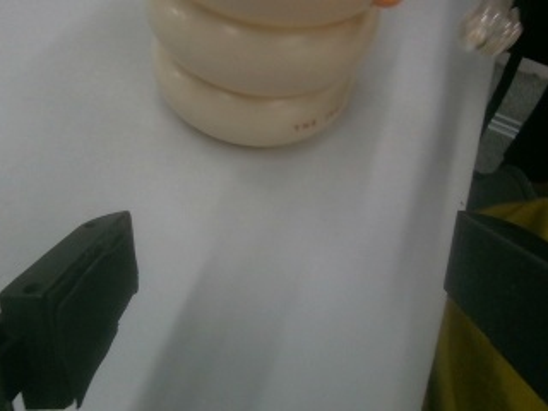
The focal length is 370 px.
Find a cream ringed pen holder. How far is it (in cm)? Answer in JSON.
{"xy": [257, 64], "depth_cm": 13.8}
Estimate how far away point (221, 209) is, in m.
0.17
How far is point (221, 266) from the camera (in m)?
0.15
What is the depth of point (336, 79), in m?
0.15
